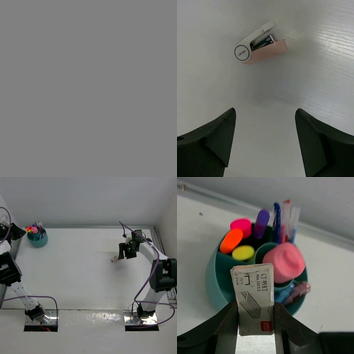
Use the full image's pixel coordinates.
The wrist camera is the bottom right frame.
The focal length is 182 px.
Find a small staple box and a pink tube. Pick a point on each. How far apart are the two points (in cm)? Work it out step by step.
Small staple box: pixel (254, 296), depth ≈ 13.1 cm
Pink tube: pixel (283, 262), depth ≈ 20.2 cm
Difference in the image plane ≈ 4.4 cm
Depth difference = 20.2 - 13.1 = 7.1 cm
Distance = √(difference in the image plane² + depth difference²) = √(4.4² + 7.1²) = 8.4 cm
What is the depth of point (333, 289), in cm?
44.9
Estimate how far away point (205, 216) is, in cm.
33.4
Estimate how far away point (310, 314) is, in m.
0.397
